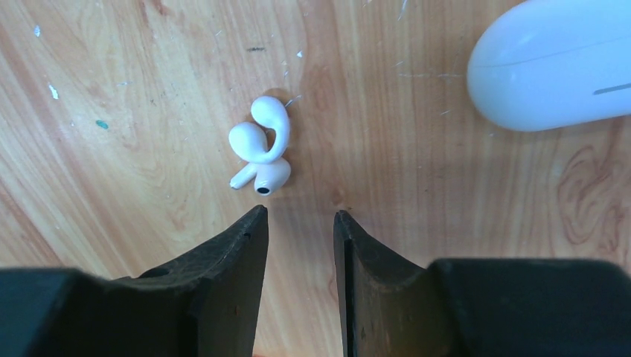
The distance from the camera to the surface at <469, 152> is 5.0 inches.
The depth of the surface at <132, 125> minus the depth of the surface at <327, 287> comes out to -1.1 inches.
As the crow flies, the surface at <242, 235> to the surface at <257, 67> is 2.6 inches.
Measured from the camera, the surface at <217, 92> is 5.3 inches away.
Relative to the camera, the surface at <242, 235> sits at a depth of 4.3 inches.
